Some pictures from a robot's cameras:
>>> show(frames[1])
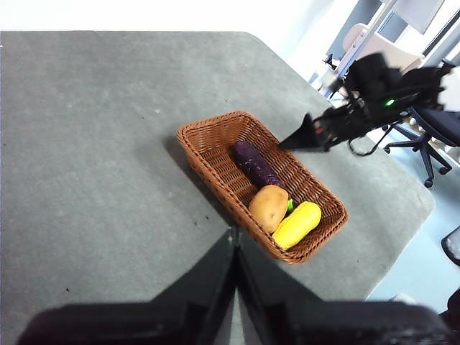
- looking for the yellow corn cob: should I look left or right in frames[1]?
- Right.
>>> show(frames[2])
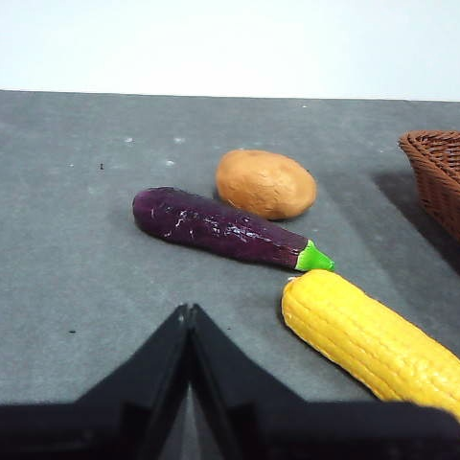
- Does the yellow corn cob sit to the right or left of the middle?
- Right.
